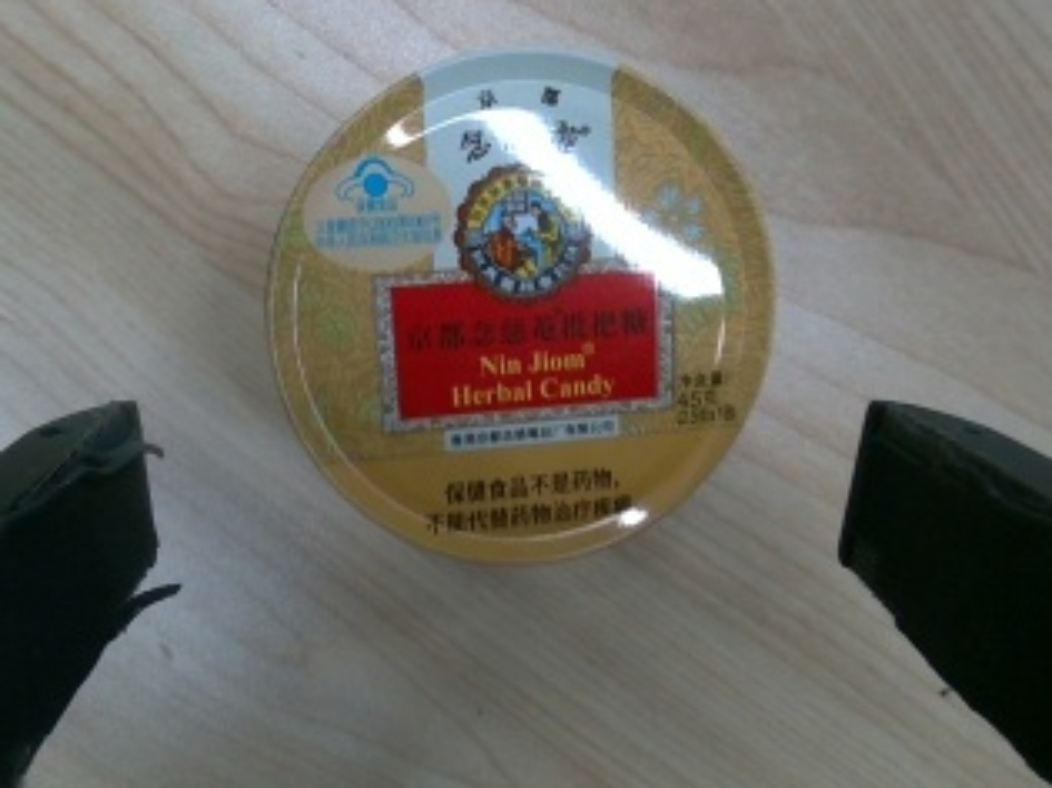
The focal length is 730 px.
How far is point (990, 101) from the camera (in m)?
0.122
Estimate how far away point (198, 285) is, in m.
0.114
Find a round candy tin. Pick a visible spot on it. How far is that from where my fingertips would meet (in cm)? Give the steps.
Where the fingertips would meet: pixel (493, 429), depth ~ 11.2 cm
Round candy tin: pixel (522, 265), depth ~ 9.5 cm
Forward = object depth - fingertip depth = 9.5 - 11.2 = -1.7 cm
Right of the fingertips ~ 0.2 cm
Down from the fingertips ~ -2.2 cm
Straight-line distance = sqrt(forward**2 + right**2 + down**2) = sqrt((-1.7)**2 + 0.2**2 + (-2.2)**2) = 2.8 cm
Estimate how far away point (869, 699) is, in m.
0.141
